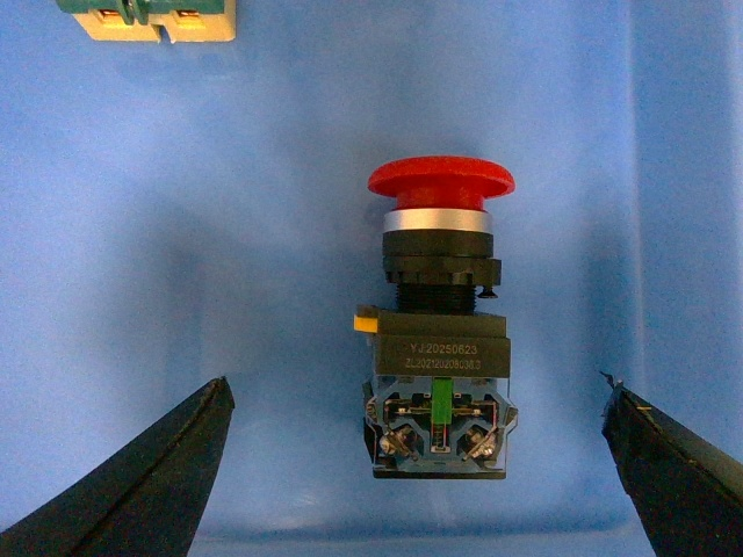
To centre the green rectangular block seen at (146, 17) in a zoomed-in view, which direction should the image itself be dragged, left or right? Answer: Right
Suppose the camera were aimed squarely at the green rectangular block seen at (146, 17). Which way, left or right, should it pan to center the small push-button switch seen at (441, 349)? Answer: Right
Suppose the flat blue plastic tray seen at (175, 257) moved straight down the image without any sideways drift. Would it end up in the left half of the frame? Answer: Yes
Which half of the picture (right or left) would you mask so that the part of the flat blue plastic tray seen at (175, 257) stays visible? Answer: Right
